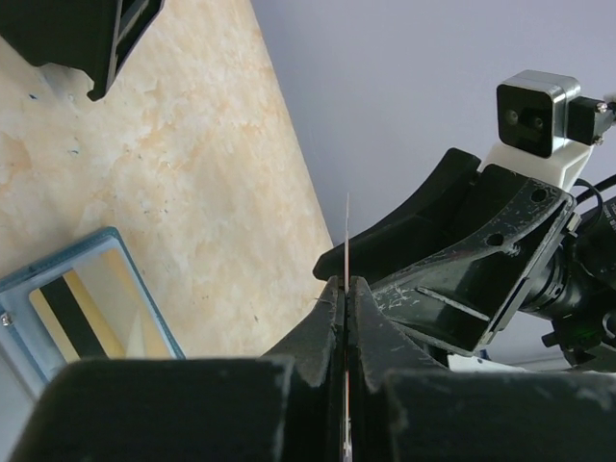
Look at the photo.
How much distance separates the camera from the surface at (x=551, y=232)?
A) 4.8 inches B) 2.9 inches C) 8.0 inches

C)

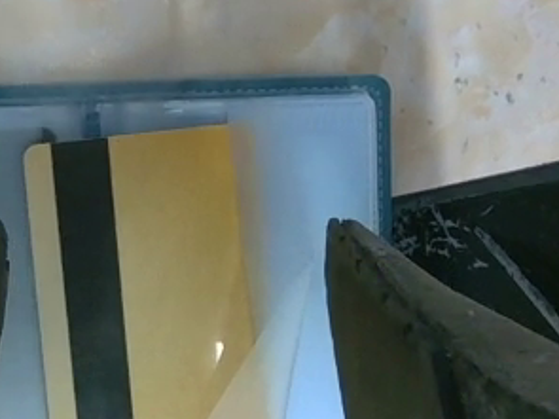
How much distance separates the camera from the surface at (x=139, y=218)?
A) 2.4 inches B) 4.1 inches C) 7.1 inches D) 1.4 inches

C)

